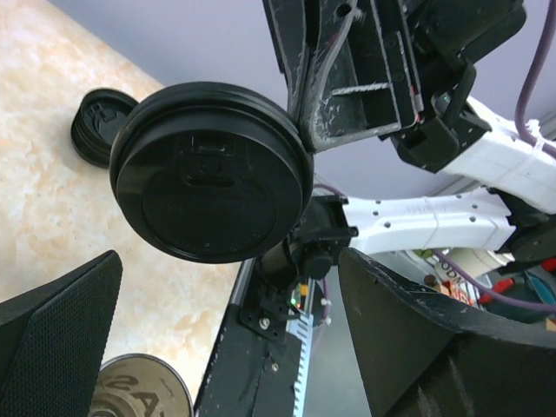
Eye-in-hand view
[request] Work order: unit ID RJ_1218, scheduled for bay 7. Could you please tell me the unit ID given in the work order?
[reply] RJ_1218
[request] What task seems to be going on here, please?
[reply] Robot arms handling a cup lid
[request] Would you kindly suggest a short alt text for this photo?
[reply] Robot grippers around a black lid above a table
[request] How far forward until the jaws are level with the lid at x=212, y=168? Round it. Don't use digits.
[reply] Two centimetres.
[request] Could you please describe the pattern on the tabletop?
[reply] Mottled, marble-like beige and cream
